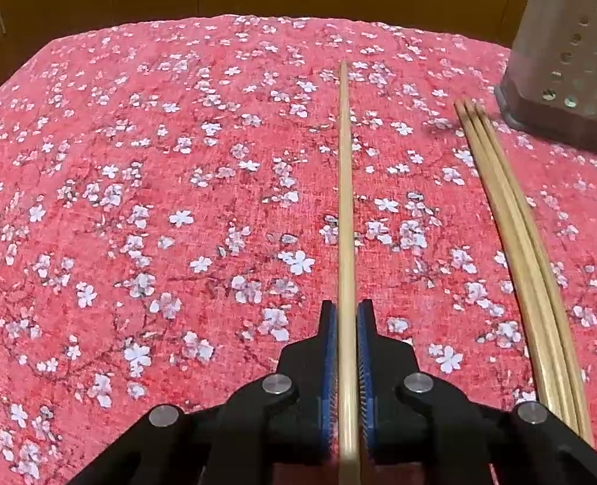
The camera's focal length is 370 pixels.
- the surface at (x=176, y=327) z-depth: 13.0cm.
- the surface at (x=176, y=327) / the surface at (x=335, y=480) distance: 7.8cm.
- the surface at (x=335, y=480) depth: 9.9cm.
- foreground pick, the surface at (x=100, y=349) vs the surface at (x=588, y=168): The surface at (x=100, y=349).
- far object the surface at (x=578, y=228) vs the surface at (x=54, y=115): The surface at (x=54, y=115).
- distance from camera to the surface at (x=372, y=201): 16.5cm.
